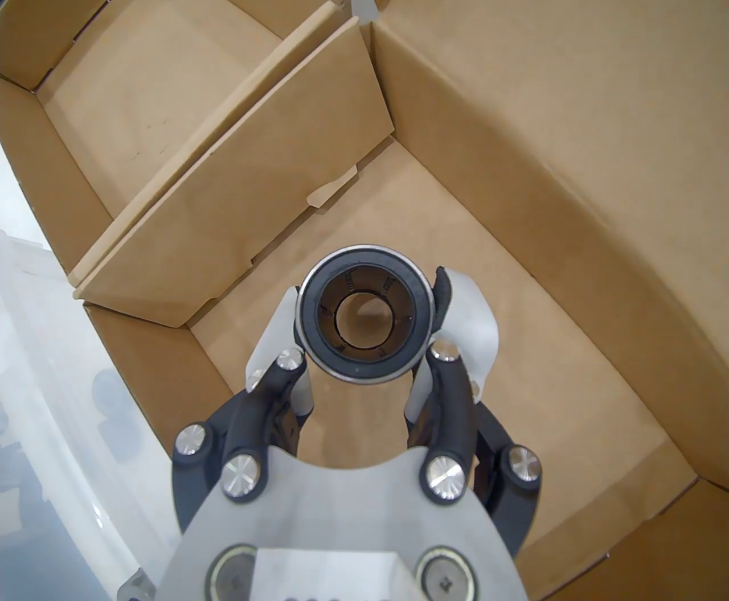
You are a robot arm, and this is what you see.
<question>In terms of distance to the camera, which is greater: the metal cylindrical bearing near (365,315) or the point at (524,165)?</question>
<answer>the metal cylindrical bearing near (365,315)</answer>
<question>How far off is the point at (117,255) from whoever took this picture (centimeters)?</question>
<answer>13.7 cm</answer>
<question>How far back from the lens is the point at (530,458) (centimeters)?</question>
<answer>6.8 cm</answer>
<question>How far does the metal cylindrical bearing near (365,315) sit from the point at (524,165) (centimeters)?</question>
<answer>11.5 cm</answer>
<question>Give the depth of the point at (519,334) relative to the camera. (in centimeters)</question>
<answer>15.9 cm</answer>
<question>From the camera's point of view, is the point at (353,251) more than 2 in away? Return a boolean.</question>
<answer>true</answer>
